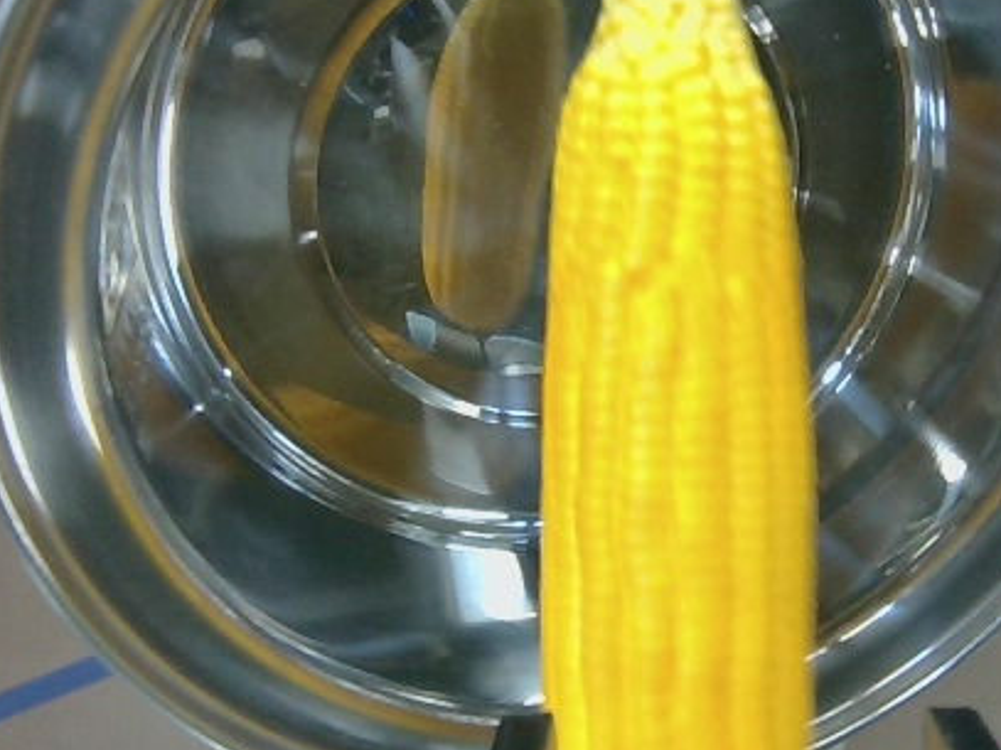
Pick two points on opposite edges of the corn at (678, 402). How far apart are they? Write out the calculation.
Actual size ≈ 5.2 cm
Edge pixels: (544, 402), (805, 402)
Apparent size = 805 − 544 = 261 px
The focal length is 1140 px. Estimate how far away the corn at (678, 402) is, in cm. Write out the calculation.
Distance = focal length × actual size ÷ apparent size = 1140 × 5.2 ÷ 261 = 22.7 cm
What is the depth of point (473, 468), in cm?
31.6
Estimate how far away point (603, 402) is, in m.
0.218
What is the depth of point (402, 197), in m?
0.291
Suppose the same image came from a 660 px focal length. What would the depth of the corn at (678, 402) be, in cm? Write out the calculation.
Distance = focal length × actual size ÷ apparent size = 660 × 5.2 ÷ 261 = 13.1 cm
